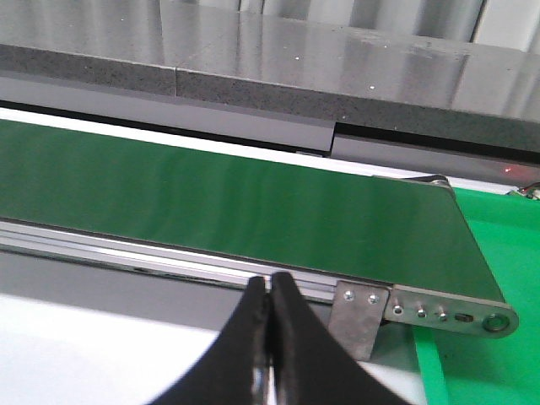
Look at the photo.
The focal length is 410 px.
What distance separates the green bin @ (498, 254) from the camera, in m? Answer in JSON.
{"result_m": 0.429}
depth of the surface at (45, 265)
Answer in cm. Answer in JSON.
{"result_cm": 35.0}
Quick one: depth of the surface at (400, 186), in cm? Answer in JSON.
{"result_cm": 38.7}
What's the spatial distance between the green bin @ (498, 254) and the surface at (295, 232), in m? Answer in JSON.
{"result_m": 0.249}
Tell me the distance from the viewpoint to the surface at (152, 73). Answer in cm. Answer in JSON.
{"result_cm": 54.6}
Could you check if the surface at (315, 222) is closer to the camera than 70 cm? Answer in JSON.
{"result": true}
